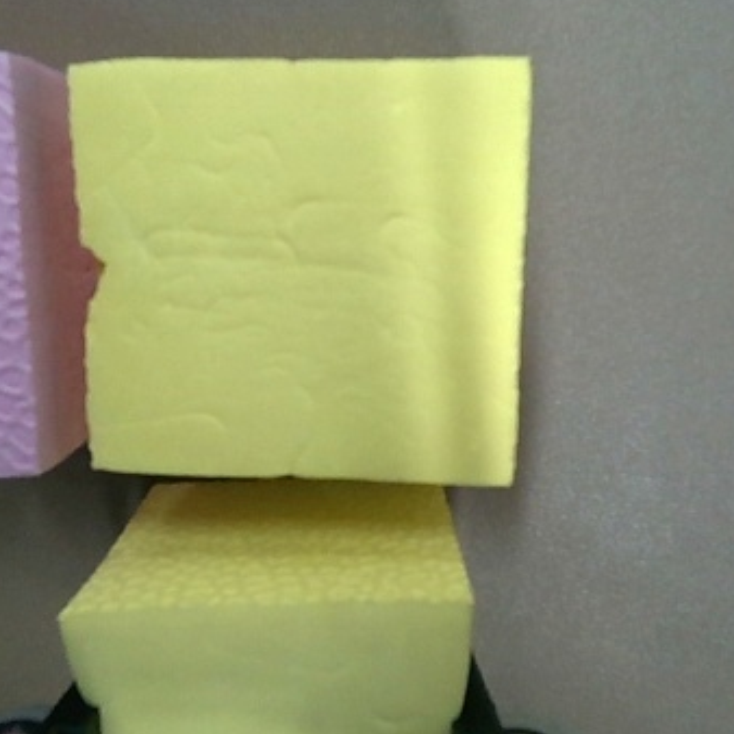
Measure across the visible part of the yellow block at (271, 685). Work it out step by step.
Actual size ≈ 5.6 cm
Opposite edges: (77, 685), (465, 685)
Size in the image = 465 - 77 = 388 px
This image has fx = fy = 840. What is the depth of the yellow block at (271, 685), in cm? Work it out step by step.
Distance = focal length * actual size / size in the image = 840 * 5.6 / 388 = 12.1 cm
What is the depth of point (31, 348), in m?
0.12
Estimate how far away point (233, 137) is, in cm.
11.4
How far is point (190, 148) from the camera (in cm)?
11.4
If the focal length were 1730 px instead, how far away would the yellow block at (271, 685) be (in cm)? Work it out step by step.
Distance = focal length * actual size / size in the image = 1730 * 5.6 / 388 = 25.0 cm
